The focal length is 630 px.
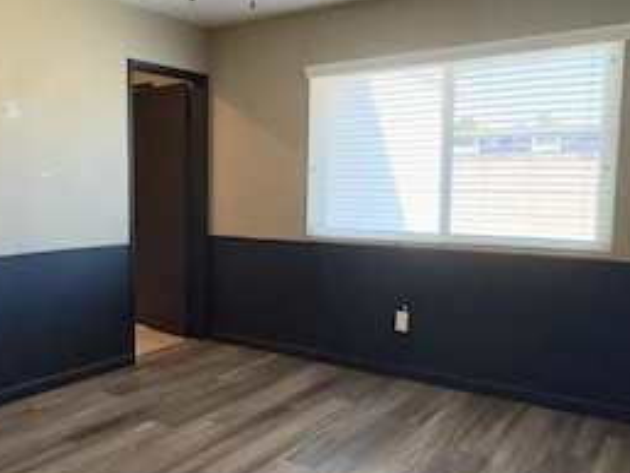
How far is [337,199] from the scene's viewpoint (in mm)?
4629

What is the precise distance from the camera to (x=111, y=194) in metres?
4.16

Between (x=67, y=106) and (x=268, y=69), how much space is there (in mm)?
1601

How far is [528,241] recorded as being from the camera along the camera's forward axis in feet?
13.1

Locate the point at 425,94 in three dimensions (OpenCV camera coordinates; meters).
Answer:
(0.66, -0.91, 4.25)

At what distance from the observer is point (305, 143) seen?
4667 millimetres

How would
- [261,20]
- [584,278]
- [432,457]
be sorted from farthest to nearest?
[261,20], [584,278], [432,457]

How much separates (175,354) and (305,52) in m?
2.44

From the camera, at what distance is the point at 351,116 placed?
14.9ft

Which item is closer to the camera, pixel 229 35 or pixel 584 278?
pixel 584 278

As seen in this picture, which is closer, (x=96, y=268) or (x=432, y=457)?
(x=432, y=457)

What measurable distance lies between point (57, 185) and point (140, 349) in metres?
1.65

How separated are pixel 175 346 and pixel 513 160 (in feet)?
9.16

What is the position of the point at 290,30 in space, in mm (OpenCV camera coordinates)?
(-216, -1501, 4677)

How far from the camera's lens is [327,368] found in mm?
4560

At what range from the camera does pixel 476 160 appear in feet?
13.4

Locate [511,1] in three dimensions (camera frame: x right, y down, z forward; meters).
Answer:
(1.07, -1.35, 3.92)

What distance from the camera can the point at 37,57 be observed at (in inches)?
141

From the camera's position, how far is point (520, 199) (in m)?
4.01

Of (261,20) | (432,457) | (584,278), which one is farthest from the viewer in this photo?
(261,20)

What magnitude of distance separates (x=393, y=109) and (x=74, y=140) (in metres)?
2.10

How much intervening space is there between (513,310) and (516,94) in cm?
127

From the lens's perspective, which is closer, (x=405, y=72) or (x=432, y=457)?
(x=432, y=457)
